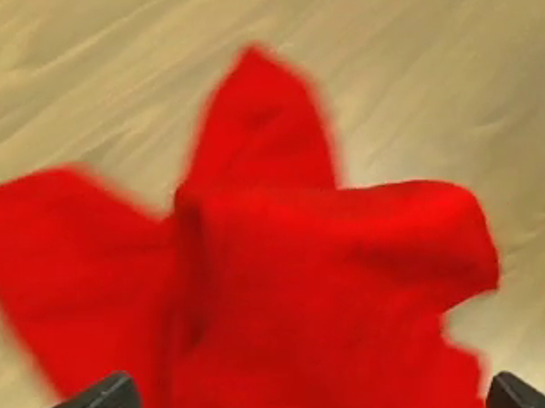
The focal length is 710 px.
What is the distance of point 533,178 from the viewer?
44.7 centimetres

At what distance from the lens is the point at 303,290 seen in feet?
1.075

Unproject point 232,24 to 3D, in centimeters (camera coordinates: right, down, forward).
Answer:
(-2.3, -11.1, 46.5)

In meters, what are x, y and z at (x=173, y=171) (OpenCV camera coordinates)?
(-0.056, -0.017, 0.420)

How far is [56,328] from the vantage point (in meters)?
0.371

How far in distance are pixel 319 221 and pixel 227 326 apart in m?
0.067

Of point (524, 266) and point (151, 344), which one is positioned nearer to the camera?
point (151, 344)

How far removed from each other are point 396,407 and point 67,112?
25.1cm

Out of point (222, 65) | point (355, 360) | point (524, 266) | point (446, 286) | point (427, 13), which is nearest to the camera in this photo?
point (355, 360)

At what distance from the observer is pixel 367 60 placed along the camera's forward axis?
467 mm

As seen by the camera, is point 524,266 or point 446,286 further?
point 524,266

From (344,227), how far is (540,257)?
0.557ft

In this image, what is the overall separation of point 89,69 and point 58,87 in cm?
2.1

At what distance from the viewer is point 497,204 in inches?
17.19

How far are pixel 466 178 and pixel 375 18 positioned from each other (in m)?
0.125

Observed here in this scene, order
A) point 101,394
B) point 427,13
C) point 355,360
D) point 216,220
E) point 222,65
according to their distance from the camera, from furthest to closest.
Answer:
1. point 427,13
2. point 222,65
3. point 355,360
4. point 216,220
5. point 101,394

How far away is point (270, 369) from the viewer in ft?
1.118

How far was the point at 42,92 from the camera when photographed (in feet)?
1.411

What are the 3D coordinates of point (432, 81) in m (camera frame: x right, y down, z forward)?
(0.105, -0.079, 0.467)

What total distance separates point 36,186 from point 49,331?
0.078 meters

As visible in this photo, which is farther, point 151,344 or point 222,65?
point 222,65

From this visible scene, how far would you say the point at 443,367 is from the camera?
1.212ft

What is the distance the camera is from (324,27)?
47.2cm
